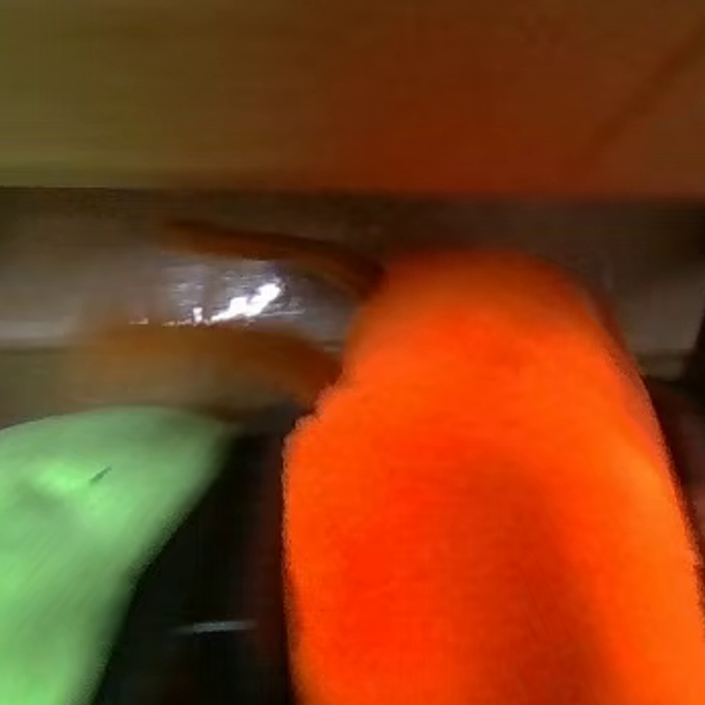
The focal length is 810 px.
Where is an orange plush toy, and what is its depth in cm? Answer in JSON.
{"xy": [500, 612], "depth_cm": 6.9}
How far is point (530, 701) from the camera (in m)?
0.066
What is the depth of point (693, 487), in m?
0.080
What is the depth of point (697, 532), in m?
0.078
